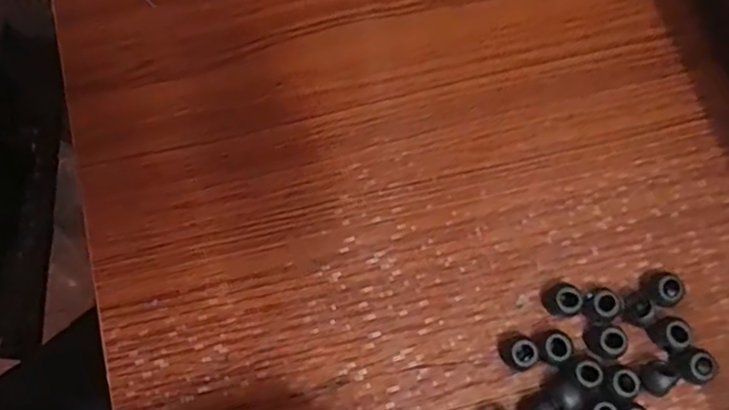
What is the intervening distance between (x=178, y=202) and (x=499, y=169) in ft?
0.519

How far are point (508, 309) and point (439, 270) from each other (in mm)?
36

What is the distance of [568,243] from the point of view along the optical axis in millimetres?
300

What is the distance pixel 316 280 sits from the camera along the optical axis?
28.8cm

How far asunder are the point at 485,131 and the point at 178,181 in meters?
0.155

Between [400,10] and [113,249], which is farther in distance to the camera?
[400,10]

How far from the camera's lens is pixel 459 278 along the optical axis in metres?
0.292

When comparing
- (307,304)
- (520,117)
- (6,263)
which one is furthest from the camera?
(6,263)

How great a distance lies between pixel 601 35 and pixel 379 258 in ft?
0.553

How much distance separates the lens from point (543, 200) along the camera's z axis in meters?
0.306

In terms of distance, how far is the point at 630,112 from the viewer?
322 millimetres

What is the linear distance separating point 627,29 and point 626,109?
0.152ft

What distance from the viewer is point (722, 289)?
0.296m

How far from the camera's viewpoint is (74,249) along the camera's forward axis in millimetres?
753

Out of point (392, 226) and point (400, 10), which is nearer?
point (392, 226)

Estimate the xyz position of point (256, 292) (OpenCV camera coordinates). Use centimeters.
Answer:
(-5.1, 4.1, 28.6)

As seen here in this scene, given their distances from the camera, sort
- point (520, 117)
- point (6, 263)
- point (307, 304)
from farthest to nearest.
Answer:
point (6, 263) → point (520, 117) → point (307, 304)

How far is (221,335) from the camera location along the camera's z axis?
0.918ft

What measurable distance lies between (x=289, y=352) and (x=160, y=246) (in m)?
0.080

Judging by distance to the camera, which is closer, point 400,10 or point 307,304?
point 307,304

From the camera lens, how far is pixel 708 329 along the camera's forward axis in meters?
0.290

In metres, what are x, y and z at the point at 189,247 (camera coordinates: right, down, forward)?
(-0.084, 0.020, 0.291)

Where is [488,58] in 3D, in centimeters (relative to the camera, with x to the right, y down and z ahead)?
(6.4, -7.6, 32.7)
